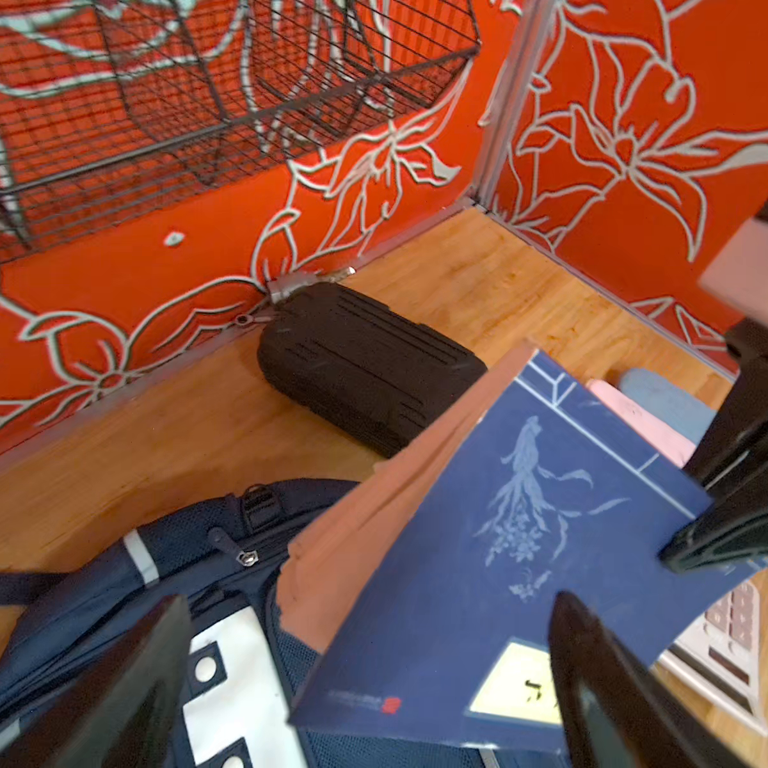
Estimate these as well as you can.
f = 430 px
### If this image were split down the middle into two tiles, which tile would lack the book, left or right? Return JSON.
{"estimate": "left"}

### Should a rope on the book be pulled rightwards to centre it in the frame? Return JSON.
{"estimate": "no"}

